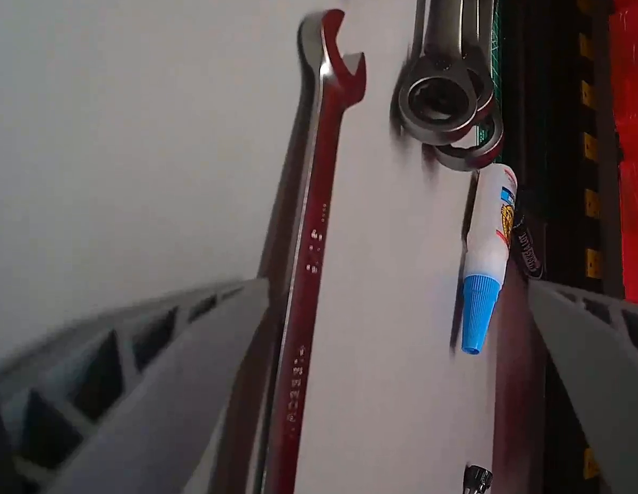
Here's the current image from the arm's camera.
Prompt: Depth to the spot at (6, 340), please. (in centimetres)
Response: Around 8.4 cm.

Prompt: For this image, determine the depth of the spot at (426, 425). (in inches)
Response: Around 9.1 in.

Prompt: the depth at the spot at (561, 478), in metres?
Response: Around 0.486 m.

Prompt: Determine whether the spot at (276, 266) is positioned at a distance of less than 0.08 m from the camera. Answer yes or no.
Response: No.

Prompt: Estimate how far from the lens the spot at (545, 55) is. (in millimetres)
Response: Around 514 mm.

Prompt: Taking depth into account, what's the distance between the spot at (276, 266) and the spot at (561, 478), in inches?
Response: Around 18.7 in.

